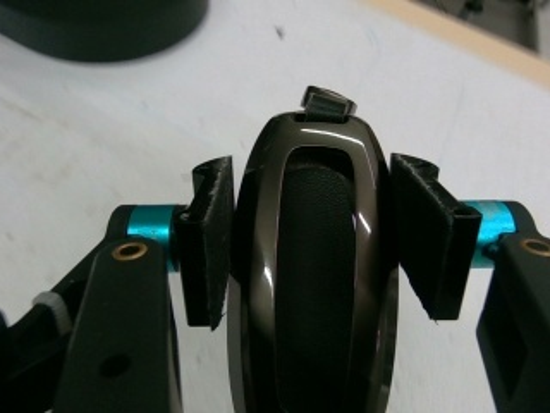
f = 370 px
Question: Distance of pixel (502,81) relative to pixel (440,164)? [millimetres] Return JSON.
Answer: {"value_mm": 116}

Question: Find the distance between pixel (349,372) and the camera. [millimetres] Return JSON.
Answer: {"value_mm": 92}

Question: What's the depth to pixel (318,234)? [millimetres] Return JSON.
Answer: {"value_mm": 98}

